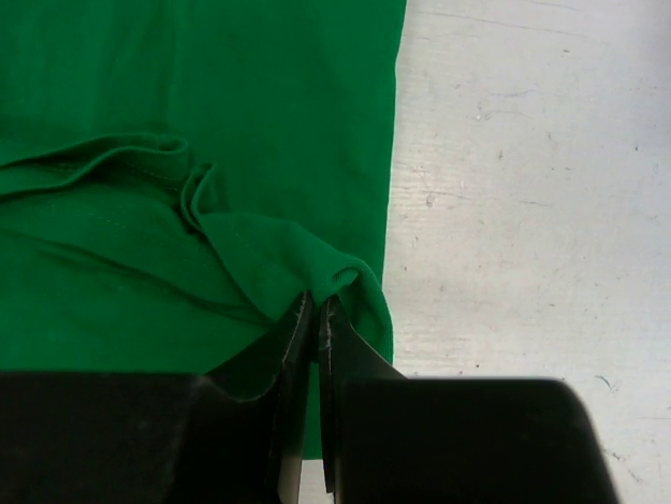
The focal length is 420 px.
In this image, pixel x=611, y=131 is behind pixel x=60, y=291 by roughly 3.6 cm.
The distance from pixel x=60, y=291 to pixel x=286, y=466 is 19.0 cm.
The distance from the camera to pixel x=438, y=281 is 23.4 cm.
